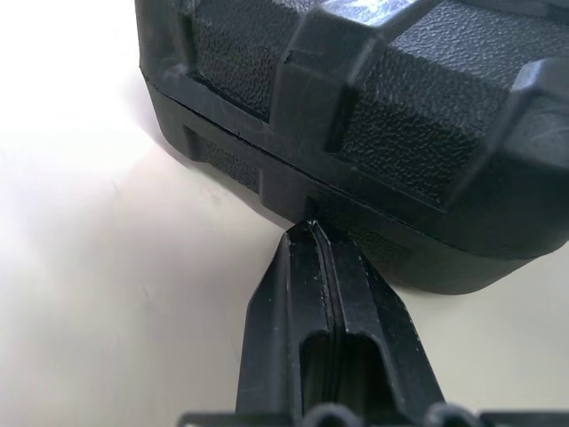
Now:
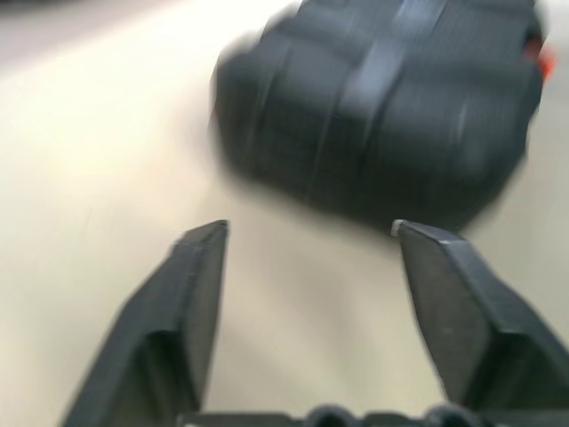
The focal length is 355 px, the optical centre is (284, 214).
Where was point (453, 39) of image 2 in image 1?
out of view
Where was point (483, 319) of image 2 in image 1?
on the gripper
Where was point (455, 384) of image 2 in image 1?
on the gripper
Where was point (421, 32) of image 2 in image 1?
out of view
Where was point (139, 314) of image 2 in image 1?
on the gripper
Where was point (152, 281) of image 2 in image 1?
on the gripper
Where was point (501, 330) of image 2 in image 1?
on the gripper
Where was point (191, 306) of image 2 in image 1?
on the gripper
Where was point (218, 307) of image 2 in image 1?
on the gripper
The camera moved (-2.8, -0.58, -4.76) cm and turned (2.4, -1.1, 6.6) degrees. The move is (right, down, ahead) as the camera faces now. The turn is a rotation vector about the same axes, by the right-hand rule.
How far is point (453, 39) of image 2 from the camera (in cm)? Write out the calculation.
Same point in image 1: out of view, so can't triangulate
Depth by eye ≈ 16.8 cm
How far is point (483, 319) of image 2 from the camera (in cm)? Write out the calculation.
Same point in image 1: it moves with the camera, so can't triangulate
Depth by eye ≈ 6.2 cm
